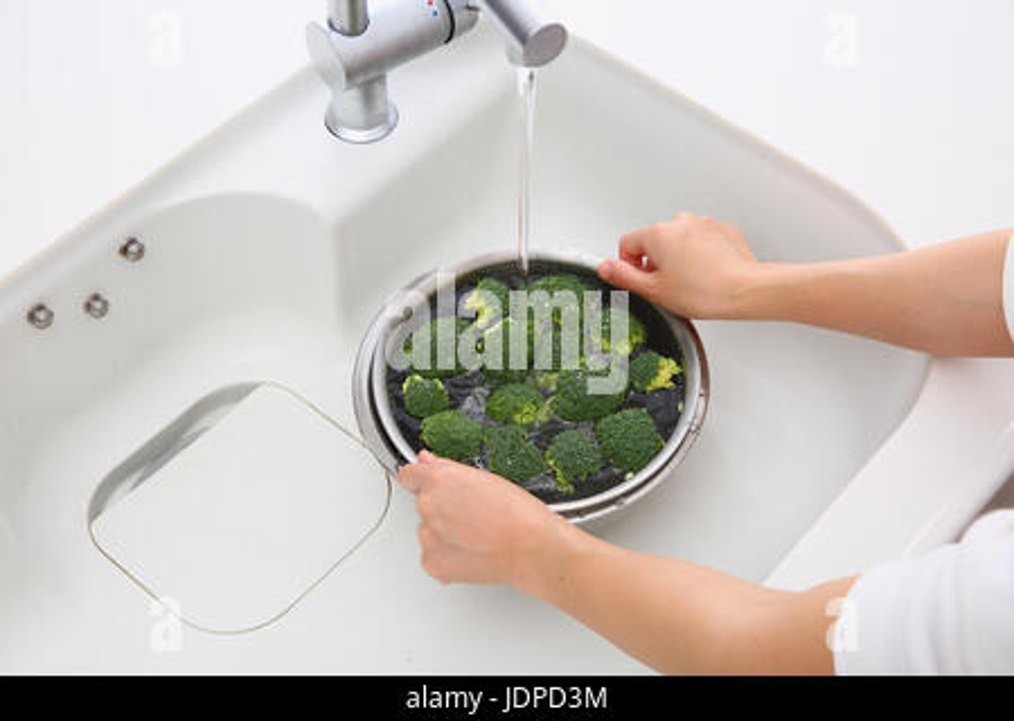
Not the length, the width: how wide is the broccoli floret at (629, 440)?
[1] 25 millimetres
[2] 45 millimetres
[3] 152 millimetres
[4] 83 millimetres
2
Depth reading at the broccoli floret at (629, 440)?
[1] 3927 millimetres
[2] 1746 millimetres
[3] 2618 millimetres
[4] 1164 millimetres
4
